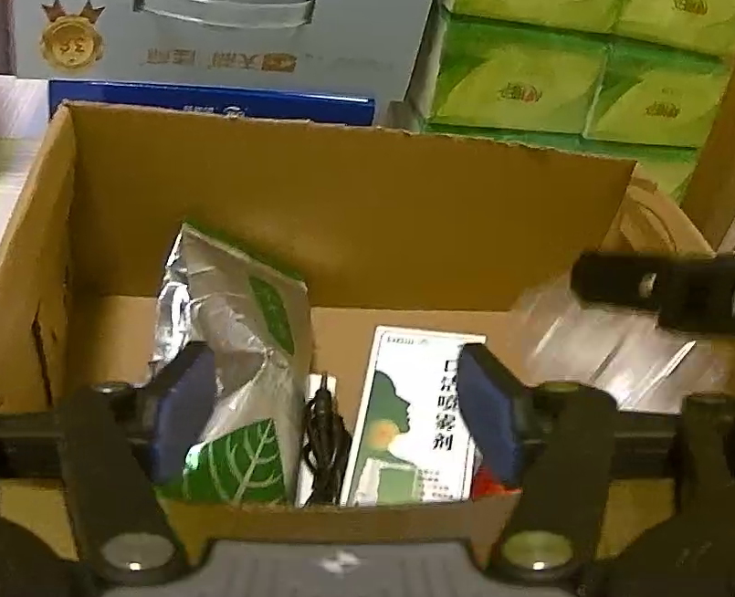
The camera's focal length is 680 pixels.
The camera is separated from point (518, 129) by 483 mm.
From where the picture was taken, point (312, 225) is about 377 mm away.
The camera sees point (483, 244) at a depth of 409 mm.
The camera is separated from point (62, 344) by 311 mm.
